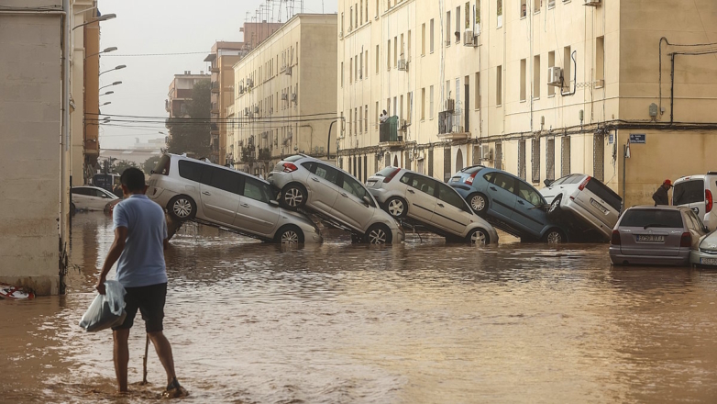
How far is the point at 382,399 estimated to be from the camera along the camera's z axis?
873cm

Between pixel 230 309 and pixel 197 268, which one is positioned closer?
pixel 230 309

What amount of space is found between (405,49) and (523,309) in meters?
51.3

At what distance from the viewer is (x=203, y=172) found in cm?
2756

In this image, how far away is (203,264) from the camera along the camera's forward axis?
22.9 meters

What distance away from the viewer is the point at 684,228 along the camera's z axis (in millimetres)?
22719

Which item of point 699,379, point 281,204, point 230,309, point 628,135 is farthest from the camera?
point 628,135

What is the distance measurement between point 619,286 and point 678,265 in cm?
484

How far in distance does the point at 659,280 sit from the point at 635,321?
6363 mm

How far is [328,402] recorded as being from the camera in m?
8.62

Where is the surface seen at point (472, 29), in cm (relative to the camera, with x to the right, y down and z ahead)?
(513, -773, 5316)

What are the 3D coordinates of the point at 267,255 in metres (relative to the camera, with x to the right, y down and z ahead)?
(-1.95, 1.15, 25.27)

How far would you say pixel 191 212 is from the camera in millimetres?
27281

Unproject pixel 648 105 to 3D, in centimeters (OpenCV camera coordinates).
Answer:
(933, -311, 3803)

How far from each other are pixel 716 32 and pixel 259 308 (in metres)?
27.7

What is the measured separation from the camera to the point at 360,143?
75.6m

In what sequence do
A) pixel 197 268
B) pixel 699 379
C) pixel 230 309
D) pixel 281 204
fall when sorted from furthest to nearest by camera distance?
pixel 281 204 → pixel 197 268 → pixel 230 309 → pixel 699 379

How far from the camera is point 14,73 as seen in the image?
15859 millimetres

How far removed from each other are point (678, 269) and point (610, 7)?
1767 centimetres

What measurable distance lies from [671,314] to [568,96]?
27.9 m

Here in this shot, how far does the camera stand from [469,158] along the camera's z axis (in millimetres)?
53500

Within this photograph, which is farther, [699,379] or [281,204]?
[281,204]
